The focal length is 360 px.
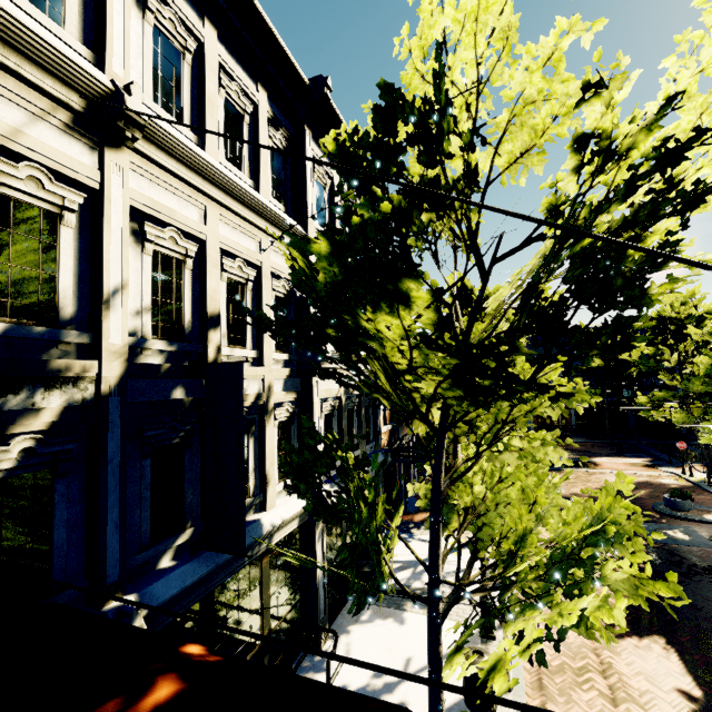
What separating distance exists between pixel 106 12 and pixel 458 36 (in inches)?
188

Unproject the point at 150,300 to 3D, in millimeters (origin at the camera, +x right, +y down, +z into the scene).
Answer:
(-3097, -831, 5371)

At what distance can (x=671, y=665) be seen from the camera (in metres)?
7.85

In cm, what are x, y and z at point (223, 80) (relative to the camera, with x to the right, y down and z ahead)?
(-266, -550, 711)

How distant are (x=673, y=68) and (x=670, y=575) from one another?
206 inches

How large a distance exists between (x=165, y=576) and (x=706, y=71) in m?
9.06

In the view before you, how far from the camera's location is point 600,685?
24.3 feet

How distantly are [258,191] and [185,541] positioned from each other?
23.0ft

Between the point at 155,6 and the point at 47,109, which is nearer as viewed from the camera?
the point at 47,109

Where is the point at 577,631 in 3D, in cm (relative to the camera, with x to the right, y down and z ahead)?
(249, 309, 399)

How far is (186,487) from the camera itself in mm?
5758

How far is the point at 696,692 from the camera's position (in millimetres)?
7180

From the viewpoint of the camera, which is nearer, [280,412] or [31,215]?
[31,215]

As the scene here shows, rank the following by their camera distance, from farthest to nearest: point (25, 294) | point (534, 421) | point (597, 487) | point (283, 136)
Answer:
1. point (534, 421)
2. point (597, 487)
3. point (283, 136)
4. point (25, 294)

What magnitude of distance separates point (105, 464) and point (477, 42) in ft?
23.2

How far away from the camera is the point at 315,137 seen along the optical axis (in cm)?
1011

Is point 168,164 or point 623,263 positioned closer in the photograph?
point 623,263

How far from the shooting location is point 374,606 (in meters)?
10.1

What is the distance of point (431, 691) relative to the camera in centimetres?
557

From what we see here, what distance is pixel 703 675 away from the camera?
7.57 metres

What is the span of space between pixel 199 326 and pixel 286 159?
562 centimetres

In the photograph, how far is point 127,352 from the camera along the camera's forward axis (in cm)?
481

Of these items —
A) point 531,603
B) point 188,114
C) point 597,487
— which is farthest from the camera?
point 597,487
